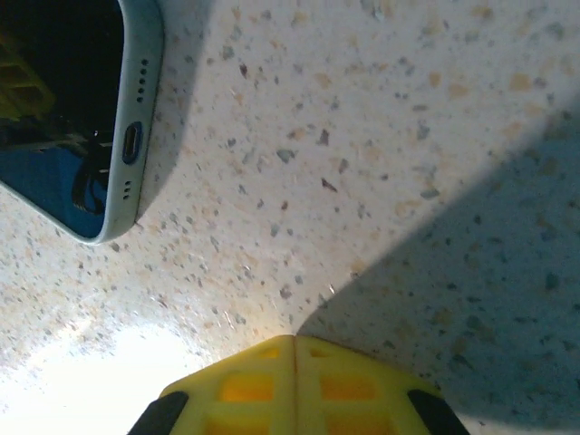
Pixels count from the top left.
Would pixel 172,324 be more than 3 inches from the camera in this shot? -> yes
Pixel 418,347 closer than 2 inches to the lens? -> no
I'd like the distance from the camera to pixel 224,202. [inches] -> 3.6
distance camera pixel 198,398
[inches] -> 2.4
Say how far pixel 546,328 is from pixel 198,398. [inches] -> 2.6
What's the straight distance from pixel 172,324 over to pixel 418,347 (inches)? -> 3.0
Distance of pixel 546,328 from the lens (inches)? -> 2.6
